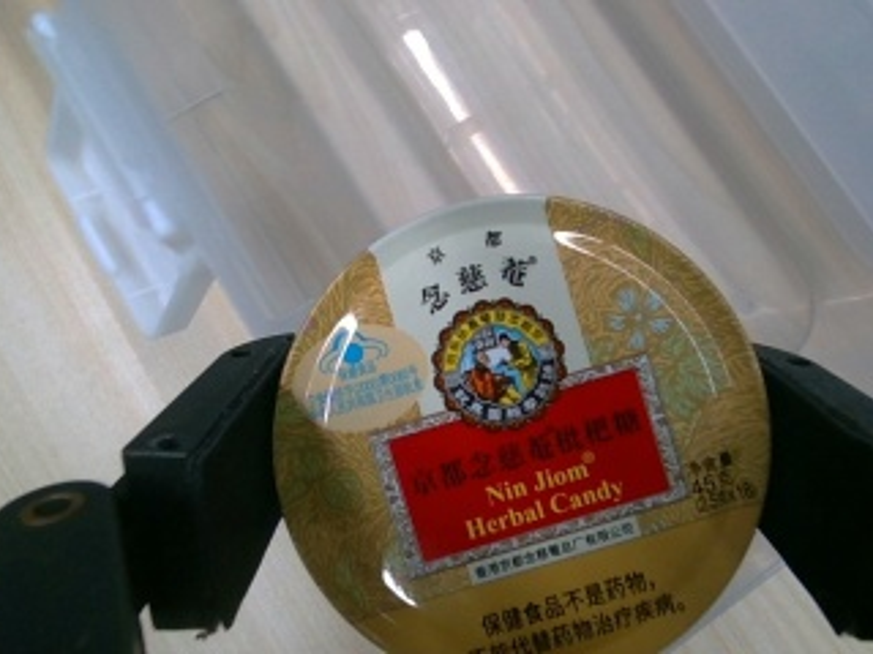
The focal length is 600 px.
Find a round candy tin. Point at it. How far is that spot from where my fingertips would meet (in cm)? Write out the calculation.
Where the fingertips would meet: at (496, 361), depth ≈ 11.2 cm
Round candy tin: at (519, 442), depth ≈ 7.8 cm
Ahead = object depth − fingertip depth = 7.8 − 11.2 = -3.4 cm
Right of the fingertips ≈ 0.0 cm
Down from the fingertips ≈ 0.9 cm
Straight-line distance = √(ahead² + right² + down²) = √((-3.4)² + 0.0² + 0.9²) = 3.5 cm
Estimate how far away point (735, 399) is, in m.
0.079
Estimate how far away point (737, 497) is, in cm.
7.9
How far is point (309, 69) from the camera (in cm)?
24.4
